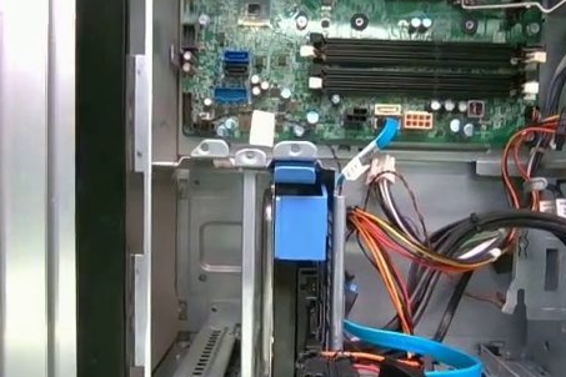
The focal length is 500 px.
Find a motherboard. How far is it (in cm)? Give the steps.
Location: (327, 25)
Endpoints: (183, 18), (541, 20)
Size in the image = √((541 − 183)² + (20 − 18)²) = 358 px
True size ≈ 24.3 cm
Distance = focal length × true size / size in the image = 500 × 24.3 / 358 = 33.9 cm
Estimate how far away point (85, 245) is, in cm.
18.3
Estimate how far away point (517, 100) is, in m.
0.336
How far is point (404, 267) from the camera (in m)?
0.327
